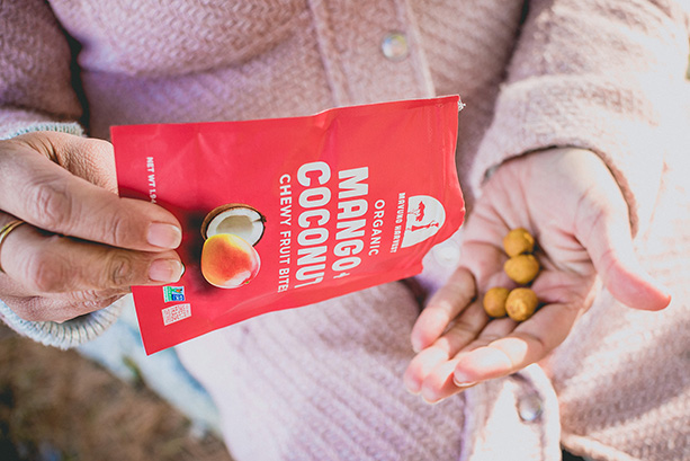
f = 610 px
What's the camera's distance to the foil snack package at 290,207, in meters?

0.284 meters.

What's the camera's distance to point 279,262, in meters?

0.295 meters.

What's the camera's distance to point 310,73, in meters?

0.418 meters.

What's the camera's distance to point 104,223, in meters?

0.253 meters.

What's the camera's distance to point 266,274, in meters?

0.295 meters.

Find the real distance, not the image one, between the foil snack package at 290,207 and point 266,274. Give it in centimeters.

3.6 centimeters.

